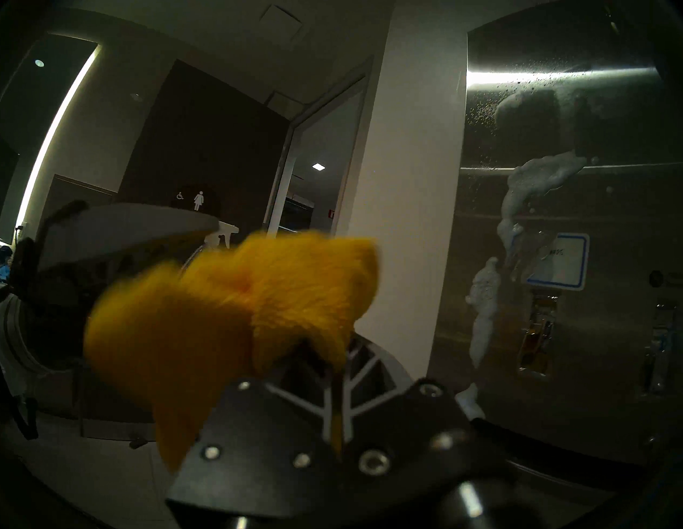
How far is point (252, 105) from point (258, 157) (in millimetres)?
382

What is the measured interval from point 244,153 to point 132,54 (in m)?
1.055

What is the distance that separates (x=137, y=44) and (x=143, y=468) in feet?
8.694

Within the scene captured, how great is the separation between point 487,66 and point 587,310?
0.387 meters

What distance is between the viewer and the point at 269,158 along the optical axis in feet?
6.129

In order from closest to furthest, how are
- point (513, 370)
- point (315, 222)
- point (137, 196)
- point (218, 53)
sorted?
point (513, 370) < point (137, 196) < point (218, 53) < point (315, 222)

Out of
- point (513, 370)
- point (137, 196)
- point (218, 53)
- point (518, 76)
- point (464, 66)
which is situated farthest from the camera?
point (218, 53)

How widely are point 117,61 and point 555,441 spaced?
8.149 ft

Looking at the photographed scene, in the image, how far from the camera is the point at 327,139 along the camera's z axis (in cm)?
271.7

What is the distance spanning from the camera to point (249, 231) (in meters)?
1.800

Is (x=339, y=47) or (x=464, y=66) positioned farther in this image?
(x=339, y=47)

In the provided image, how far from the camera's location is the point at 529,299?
26.3 cm

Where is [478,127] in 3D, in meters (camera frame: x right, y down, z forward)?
(0.201, -0.200, 0.355)

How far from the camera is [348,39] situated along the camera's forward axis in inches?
55.98

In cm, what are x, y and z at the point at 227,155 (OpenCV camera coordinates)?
(-75.5, -72.7, 166.0)

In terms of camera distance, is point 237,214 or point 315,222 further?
point 315,222

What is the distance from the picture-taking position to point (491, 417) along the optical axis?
262 millimetres

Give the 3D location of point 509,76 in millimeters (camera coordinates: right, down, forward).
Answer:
(247, -275, 326)

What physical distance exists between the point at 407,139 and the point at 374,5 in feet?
4.252

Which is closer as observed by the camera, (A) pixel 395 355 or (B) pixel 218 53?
(A) pixel 395 355

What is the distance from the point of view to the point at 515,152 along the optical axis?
0.306 meters

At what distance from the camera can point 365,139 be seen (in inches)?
44.60

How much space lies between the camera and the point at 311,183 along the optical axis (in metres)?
3.843
